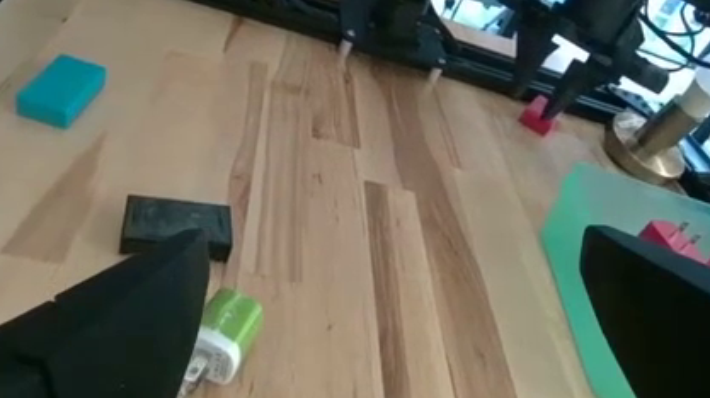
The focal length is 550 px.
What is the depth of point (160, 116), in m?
0.417
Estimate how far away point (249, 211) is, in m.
0.375
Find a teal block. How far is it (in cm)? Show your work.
Position in the image: (55, 99)
Edges: (41, 73), (83, 110)
Apparent span = √((83 - 41)² + (110 - 73)²) = 56 px
True span ≈ 4.0 cm
Distance from the camera = focal length · true span / apparent span = 550 · 4.0 / 56 = 39.3 cm
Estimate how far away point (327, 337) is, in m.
0.320
